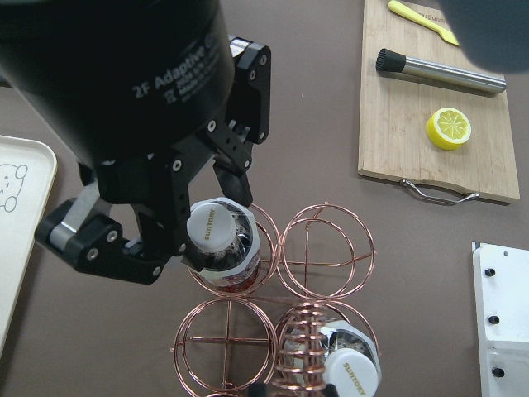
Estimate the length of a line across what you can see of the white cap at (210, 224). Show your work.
Actual size: about 3.8 cm
Endpoints: (203, 203), (219, 250)
Apparent size = sqrt((219 - 203)^2 + (250 - 203)^2) = 50 px
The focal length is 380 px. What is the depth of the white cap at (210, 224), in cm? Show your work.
Distance = focal length * actual size / apparent size = 380 * 3.8 / 50 = 28.9 cm
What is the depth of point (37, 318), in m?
0.41
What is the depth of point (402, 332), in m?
0.47
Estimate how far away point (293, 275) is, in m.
0.47
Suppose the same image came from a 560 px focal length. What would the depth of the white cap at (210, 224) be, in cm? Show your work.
Distance = focal length * actual size / apparent size = 560 * 3.8 / 50 = 42.6 cm
